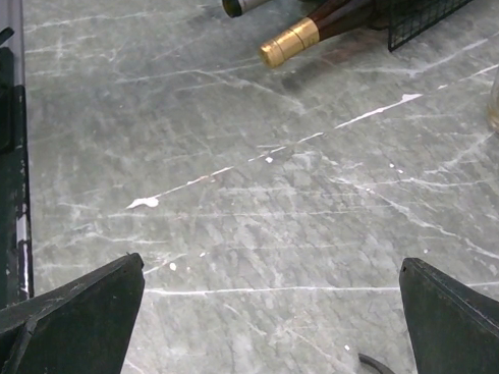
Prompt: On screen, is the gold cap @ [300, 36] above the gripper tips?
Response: yes

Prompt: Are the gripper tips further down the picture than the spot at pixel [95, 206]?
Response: yes

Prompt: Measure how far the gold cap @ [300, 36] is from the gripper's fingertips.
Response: 37.9 centimetres

